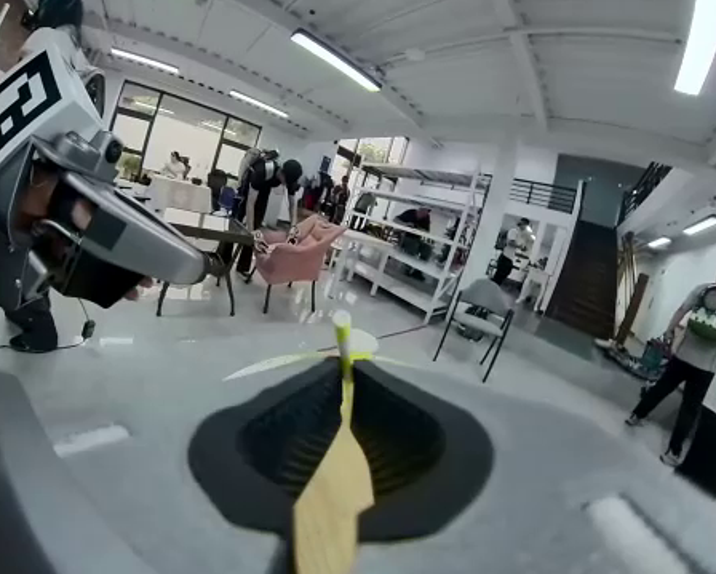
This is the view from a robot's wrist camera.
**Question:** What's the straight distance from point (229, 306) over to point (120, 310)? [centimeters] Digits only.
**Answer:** 86.5

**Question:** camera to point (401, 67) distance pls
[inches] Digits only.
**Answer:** 89.3

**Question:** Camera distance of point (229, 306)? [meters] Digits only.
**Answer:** 1.958

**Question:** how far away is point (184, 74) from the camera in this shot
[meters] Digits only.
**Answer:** 3.143

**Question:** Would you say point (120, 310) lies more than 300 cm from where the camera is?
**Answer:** no

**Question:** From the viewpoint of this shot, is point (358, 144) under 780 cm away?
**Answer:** yes

